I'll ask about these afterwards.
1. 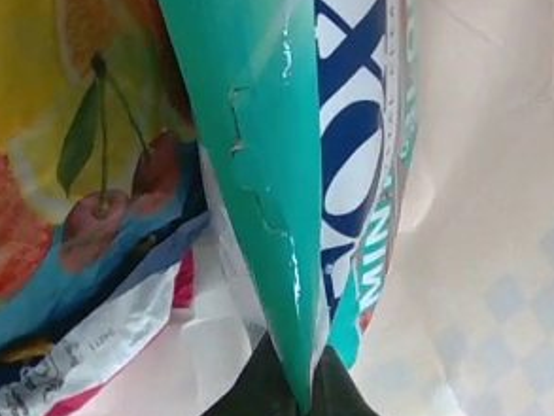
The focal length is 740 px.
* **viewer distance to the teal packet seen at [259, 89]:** 4.4 inches
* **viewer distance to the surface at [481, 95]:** 8.5 inches
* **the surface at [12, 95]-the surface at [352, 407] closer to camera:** the surface at [352, 407]
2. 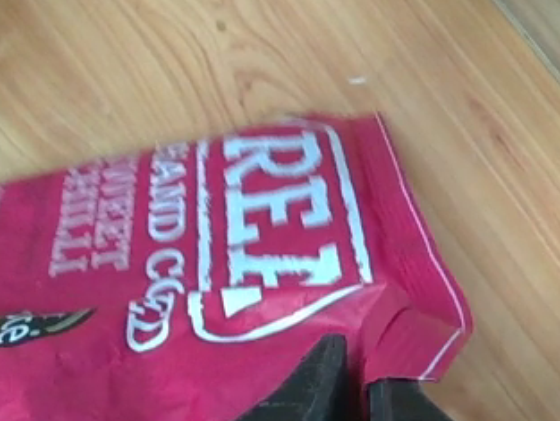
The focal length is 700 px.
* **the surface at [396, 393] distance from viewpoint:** 4.1 inches
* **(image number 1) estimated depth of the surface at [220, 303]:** 9.0 inches
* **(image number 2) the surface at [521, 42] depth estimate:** 11.4 inches
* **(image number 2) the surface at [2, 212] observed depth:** 10.7 inches
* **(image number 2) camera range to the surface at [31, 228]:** 10.1 inches
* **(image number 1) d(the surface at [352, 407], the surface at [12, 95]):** 3.2 inches
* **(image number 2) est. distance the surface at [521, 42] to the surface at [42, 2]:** 8.0 inches
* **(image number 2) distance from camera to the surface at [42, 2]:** 12.4 inches
